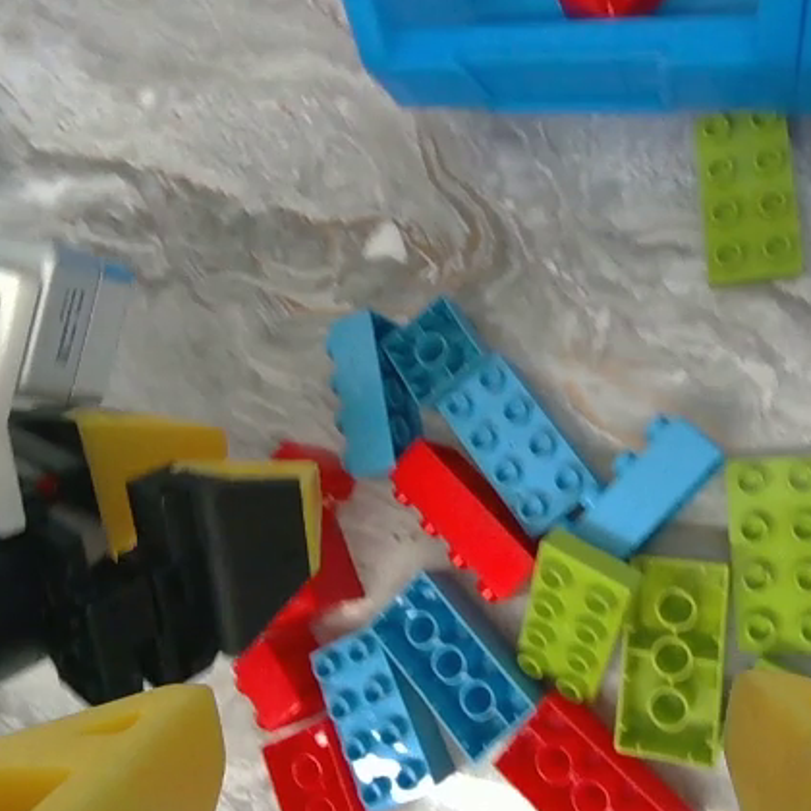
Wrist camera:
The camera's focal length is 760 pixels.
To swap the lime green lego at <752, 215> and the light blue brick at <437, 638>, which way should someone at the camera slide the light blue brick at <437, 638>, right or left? right
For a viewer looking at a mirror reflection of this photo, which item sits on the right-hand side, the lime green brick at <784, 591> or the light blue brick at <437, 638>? the light blue brick
